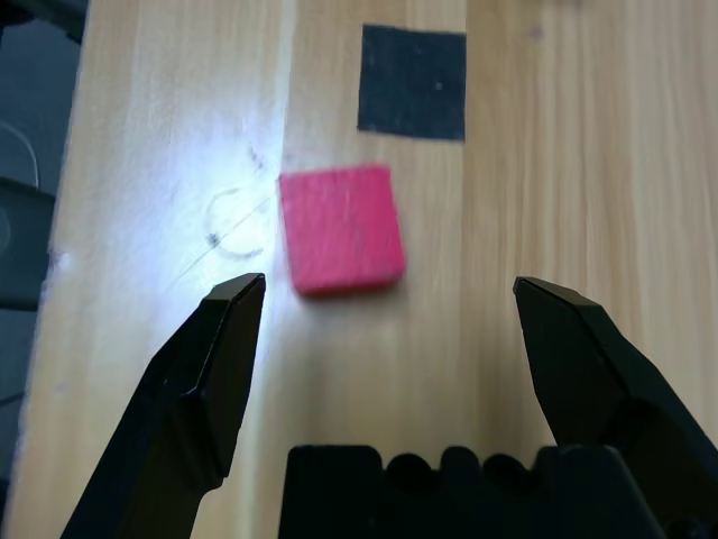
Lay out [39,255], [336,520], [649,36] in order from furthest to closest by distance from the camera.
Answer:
[39,255] → [649,36] → [336,520]

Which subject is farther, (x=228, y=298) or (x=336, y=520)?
(x=228, y=298)

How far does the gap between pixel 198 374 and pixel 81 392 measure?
0.124 metres

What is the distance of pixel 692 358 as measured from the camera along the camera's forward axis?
0.610ft

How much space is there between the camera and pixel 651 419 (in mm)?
76

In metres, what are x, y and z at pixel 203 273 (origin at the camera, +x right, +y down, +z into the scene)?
(-0.061, 0.002, 0.181)

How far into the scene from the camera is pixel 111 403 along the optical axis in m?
0.169

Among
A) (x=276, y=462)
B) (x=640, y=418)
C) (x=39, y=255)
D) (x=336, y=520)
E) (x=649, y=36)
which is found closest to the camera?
(x=336, y=520)

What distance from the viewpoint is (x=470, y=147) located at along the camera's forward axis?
19.9 cm

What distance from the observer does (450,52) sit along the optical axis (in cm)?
20.6

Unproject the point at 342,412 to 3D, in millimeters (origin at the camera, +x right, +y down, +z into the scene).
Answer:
(-4, 56, 174)

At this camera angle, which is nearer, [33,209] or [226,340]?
[226,340]

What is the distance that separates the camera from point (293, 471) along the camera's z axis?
0.061 m

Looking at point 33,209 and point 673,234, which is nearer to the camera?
point 673,234

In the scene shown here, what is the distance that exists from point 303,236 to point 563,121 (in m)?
0.137

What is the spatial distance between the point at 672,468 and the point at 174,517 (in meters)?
0.082

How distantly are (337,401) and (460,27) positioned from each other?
180mm

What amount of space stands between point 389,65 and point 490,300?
11.6cm

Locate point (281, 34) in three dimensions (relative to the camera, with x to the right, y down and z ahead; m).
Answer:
(-0.033, -0.108, 0.203)

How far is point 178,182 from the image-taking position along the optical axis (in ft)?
0.615

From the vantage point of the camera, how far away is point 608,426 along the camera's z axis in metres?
0.083

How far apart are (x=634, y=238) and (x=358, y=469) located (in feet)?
0.611

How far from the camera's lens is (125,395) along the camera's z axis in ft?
0.558
